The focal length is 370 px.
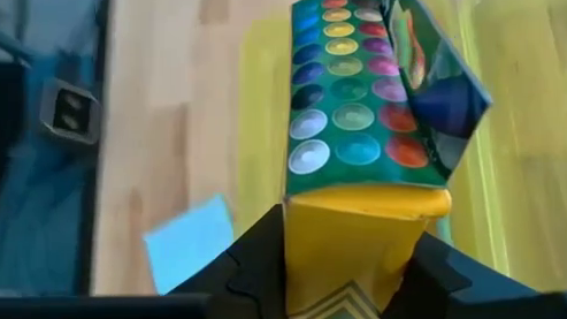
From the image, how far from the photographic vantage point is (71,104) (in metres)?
0.320

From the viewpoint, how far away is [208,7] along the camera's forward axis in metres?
0.330

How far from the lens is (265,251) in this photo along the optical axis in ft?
0.243

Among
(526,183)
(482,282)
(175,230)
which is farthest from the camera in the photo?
(175,230)

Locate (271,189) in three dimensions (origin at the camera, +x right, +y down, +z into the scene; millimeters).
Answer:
(-8, 22, 271)

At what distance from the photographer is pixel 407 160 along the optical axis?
6.7 cm

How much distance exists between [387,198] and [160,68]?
1.031 feet

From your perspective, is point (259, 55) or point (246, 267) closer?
point (246, 267)

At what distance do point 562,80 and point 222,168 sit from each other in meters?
0.234

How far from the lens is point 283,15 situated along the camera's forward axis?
0.979 ft

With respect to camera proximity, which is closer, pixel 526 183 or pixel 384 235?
pixel 384 235

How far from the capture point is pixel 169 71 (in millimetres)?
332

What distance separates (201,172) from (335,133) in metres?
0.236

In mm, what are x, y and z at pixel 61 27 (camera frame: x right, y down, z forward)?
(-239, -142, 403)

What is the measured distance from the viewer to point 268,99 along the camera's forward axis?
28.7 cm

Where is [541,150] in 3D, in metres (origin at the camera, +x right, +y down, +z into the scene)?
(0.151, -0.005, 0.212)

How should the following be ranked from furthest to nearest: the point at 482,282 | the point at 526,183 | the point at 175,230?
the point at 175,230, the point at 526,183, the point at 482,282

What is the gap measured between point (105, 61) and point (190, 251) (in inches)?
8.27

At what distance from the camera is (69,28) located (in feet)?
1.305

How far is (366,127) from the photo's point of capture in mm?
74

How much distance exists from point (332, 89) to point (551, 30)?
216mm

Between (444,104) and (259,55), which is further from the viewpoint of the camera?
(259,55)

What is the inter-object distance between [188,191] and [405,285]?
24.7 cm
